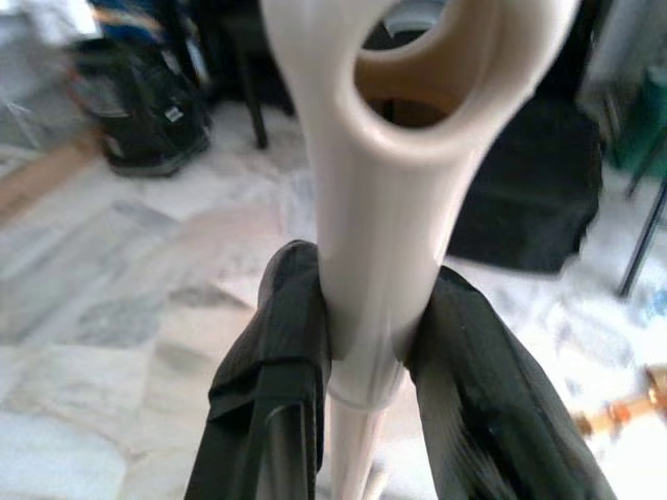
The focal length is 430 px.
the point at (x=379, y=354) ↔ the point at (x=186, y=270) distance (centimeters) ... 107.7
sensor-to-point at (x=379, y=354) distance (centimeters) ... 8.5
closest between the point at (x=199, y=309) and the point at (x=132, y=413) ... point at (x=132, y=413)
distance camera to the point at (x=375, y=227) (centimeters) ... 6.1
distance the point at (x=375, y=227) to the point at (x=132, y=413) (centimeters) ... 93.7
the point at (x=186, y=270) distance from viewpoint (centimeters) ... 108.3
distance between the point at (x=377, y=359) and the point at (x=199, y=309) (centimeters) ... 97.1
